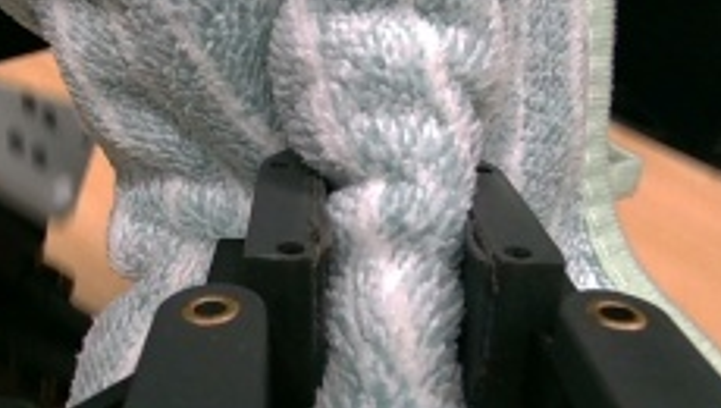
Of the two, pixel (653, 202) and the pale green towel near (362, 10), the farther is pixel (653, 202).
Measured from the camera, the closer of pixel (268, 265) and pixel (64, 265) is pixel (268, 265).
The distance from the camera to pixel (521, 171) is 12.7 cm.
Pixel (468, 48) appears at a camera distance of 9.1 cm.
